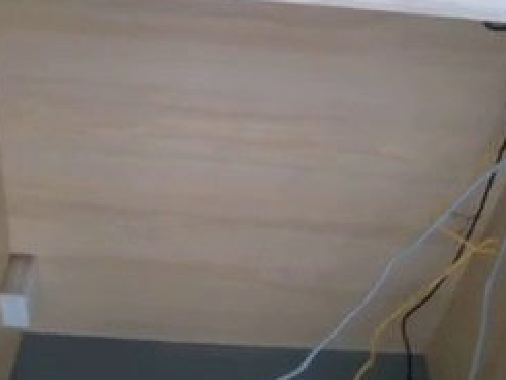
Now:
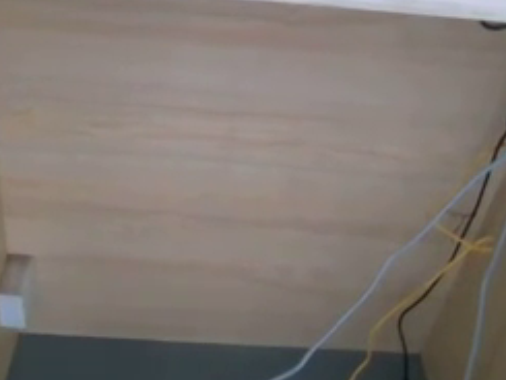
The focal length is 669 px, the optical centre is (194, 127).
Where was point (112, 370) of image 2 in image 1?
[115, 370]
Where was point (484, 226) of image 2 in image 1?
[488, 227]
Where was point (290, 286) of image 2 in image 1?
[293, 286]
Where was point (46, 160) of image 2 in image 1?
[50, 159]
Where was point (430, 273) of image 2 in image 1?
[434, 275]
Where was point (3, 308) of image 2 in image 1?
[6, 308]
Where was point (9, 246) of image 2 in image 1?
[12, 246]
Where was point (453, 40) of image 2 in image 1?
[457, 41]
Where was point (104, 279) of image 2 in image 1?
[108, 279]
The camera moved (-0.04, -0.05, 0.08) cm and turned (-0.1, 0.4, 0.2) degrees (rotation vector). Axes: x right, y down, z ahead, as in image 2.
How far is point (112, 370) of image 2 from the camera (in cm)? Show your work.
Same point in image 1: (115, 370)
Lens distortion: small
Without the rotation = (115, 370) rotated by (0.1, -0.4, -0.2) degrees = (111, 369)
Disparity in x = 111 - 112 = -1 px, too small to triangulate
Depth ≈ 108.3 cm
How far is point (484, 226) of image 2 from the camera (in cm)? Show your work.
Same point in image 1: (488, 227)
Lens distortion: small
Without the rotation = (488, 227) rotated by (0.1, -0.4, -0.2) degrees = (483, 224)
Disparity in y = 224 - 226 = -2 px, too small to triangulate
Depth ≈ 94.9 cm
